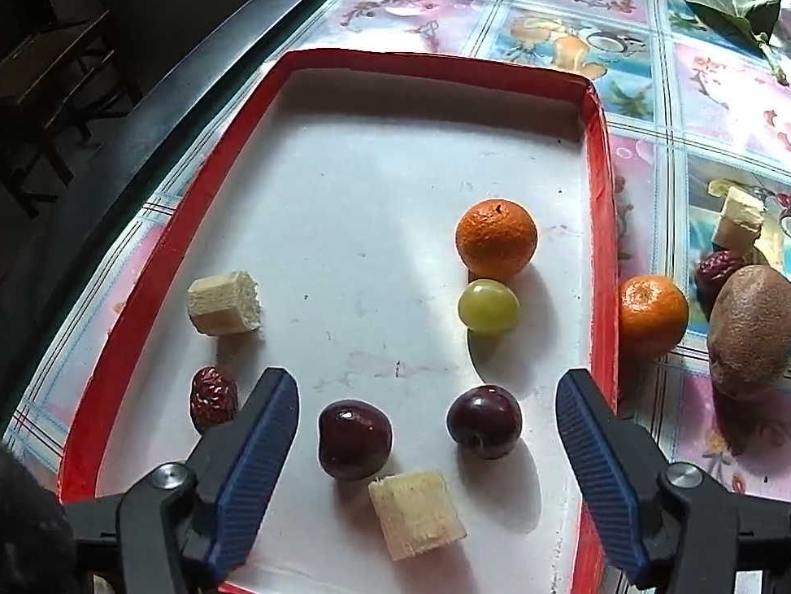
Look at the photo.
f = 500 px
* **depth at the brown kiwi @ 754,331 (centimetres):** 17.0
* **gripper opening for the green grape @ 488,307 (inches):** 1.0
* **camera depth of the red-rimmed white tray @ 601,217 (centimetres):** 22.2
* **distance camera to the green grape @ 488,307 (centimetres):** 19.7
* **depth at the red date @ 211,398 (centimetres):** 17.5
